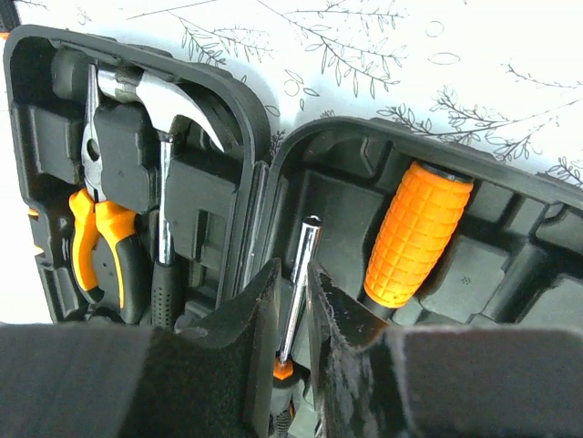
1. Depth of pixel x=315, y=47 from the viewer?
5.9 in
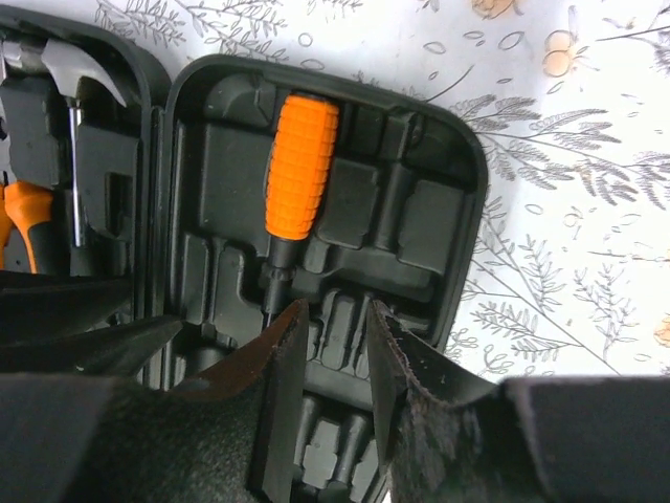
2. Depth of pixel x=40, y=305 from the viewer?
6.6 in
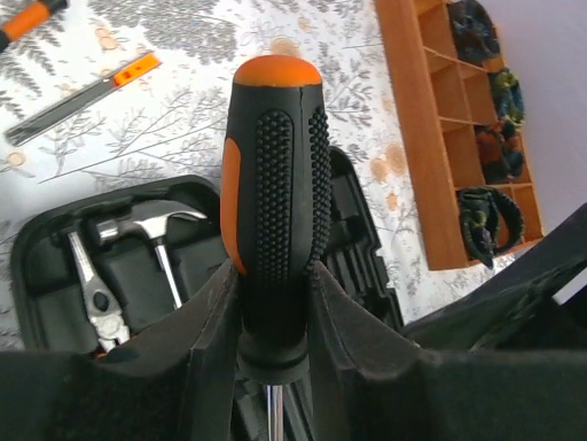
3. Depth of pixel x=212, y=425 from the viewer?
3.3 in
